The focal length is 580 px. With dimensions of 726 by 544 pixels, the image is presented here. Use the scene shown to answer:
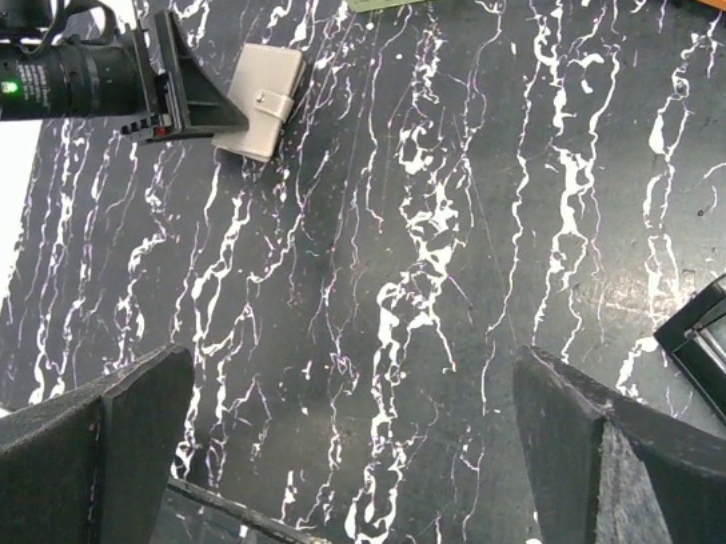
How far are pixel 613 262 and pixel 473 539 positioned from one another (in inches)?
8.54

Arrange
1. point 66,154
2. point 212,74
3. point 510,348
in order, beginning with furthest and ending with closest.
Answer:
point 66,154
point 212,74
point 510,348

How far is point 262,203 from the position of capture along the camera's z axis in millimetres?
557

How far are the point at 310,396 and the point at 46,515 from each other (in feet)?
1.364

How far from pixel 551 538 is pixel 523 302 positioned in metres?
0.310

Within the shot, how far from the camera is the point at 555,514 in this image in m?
0.111

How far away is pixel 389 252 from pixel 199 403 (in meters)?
0.241

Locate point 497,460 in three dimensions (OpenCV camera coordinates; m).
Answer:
(0.095, 0.133, 0.402)

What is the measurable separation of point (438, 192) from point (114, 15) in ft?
0.976

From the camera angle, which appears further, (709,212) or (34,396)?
(34,396)

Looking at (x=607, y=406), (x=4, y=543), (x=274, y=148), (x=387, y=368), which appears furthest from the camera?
(x=274, y=148)

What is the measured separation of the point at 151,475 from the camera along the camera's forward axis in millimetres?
122

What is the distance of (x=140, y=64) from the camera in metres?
0.477

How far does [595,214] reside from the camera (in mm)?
397

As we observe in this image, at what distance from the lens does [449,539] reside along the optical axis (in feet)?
1.346

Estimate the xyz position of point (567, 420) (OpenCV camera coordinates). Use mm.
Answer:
(38, 27, 104)

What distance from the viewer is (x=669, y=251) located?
1.212 ft

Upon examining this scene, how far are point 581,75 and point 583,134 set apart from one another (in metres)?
0.045

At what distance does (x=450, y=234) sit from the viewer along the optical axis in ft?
1.482

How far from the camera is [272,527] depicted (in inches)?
19.38

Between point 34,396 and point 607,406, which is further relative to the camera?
point 34,396

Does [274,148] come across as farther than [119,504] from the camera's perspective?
Yes

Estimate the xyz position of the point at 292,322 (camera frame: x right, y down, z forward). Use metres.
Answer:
(-0.062, 0.044, 0.515)
